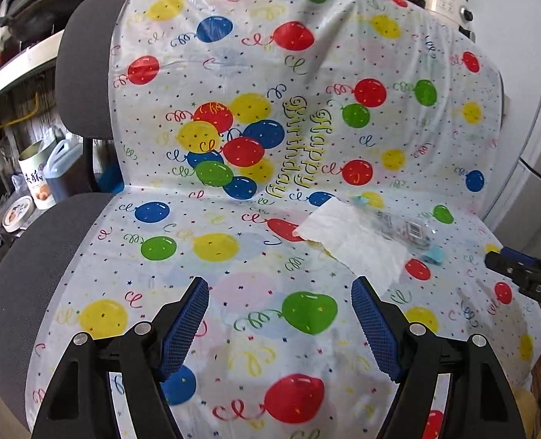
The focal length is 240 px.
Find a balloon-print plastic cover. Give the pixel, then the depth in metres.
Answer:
(238, 250), 0.238 metres

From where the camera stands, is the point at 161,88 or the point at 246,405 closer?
the point at 246,405

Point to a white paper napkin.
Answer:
(353, 243)

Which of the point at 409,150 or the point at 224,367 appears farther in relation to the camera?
the point at 409,150

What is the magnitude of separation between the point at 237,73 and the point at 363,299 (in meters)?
0.26

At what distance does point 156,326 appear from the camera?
0.07 metres

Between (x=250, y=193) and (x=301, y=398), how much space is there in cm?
26.9

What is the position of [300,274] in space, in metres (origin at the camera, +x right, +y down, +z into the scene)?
(0.028, 0.053, 0.219)

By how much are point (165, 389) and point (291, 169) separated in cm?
30.1

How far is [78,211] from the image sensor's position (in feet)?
0.85

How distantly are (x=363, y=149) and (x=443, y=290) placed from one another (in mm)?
222

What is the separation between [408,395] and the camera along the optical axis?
41 millimetres

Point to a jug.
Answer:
(66, 167)

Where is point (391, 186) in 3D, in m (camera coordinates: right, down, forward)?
(0.201, -0.055, 0.352)

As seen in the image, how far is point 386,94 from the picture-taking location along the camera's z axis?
0.851ft

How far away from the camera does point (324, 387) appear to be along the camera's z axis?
0.14m

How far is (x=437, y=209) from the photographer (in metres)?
0.35

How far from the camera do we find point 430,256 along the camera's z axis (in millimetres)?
263

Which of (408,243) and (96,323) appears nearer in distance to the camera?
(96,323)

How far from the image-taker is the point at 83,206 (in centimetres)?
26.8

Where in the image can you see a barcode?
[415, 229]
